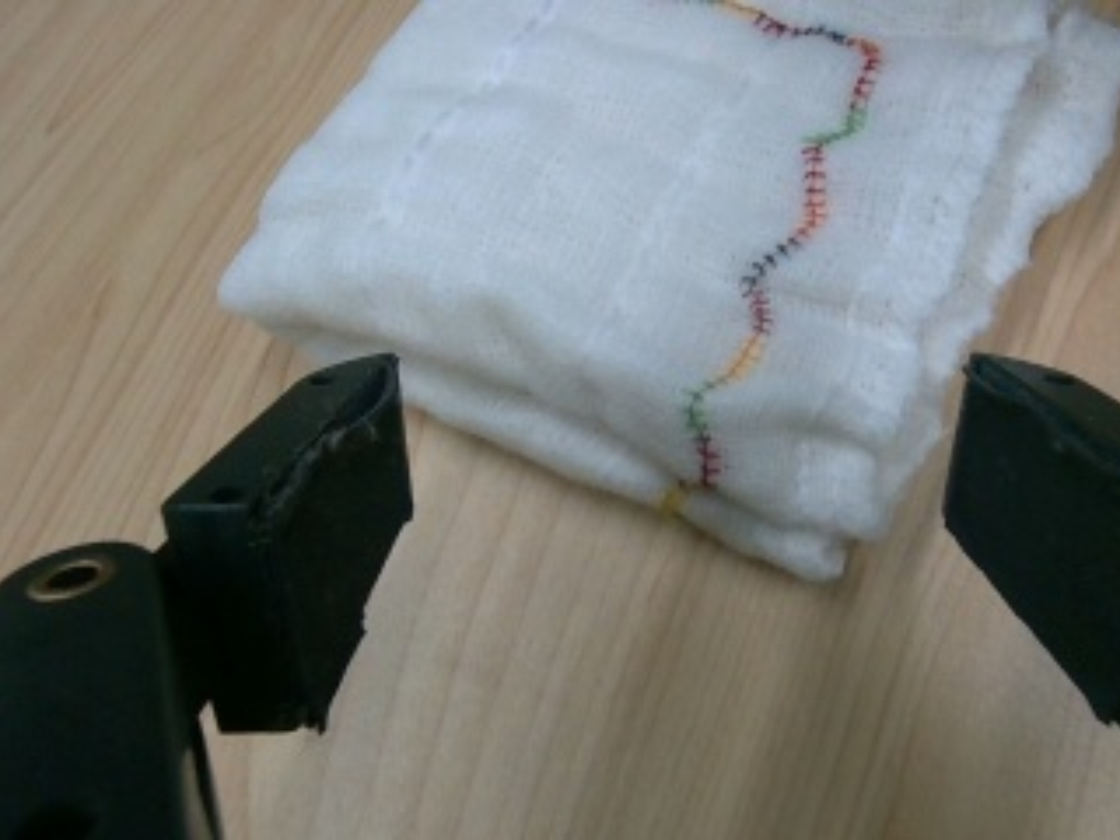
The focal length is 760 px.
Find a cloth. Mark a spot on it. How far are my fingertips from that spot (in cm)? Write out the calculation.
Where the fingertips would meet: at (660, 387), depth ~ 10.8 cm
Cloth: at (670, 215), depth ~ 14.1 cm
Forward = object depth - fingertip depth = 14.1 - 10.8 = 3.3 cm
Right of the fingertips ~ 0.3 cm
Down from the fingertips ~ -3.3 cm
Distance = sqrt(forward**2 + right**2 + down**2) = sqrt(3.3**2 + 0.3**2 + (-3.3)**2) = 4.7 cm
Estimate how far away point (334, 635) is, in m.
0.079
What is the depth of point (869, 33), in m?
0.156
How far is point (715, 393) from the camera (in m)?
0.125
